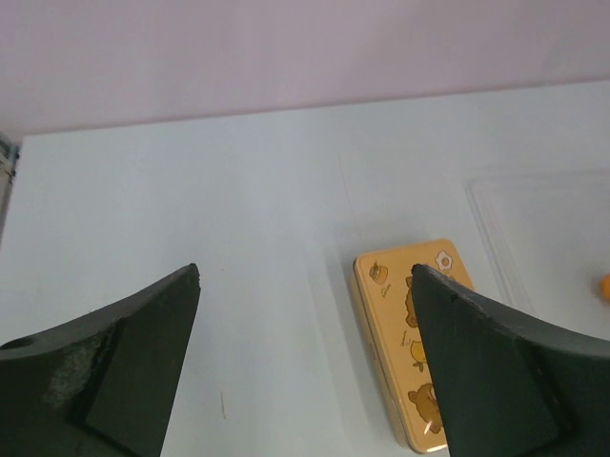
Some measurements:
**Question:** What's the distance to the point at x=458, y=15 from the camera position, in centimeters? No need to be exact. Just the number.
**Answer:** 47

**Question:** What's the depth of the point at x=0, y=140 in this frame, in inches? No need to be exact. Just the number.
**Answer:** 19

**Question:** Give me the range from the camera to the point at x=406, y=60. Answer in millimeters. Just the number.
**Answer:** 515

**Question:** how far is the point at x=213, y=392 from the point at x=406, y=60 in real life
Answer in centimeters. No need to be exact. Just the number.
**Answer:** 49

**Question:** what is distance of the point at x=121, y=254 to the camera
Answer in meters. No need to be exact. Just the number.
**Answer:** 0.44

